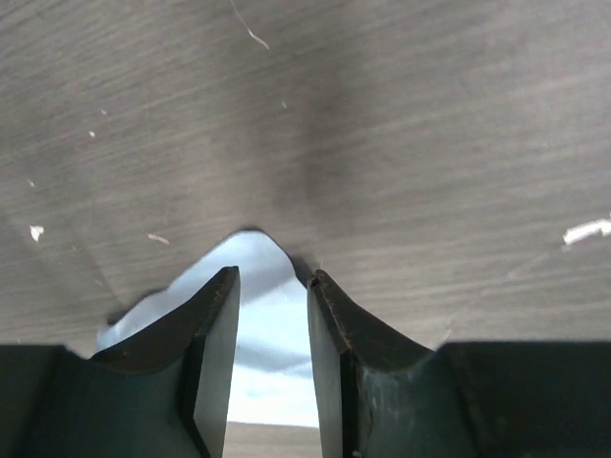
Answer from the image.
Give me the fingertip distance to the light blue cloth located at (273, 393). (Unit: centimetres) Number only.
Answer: 9.9
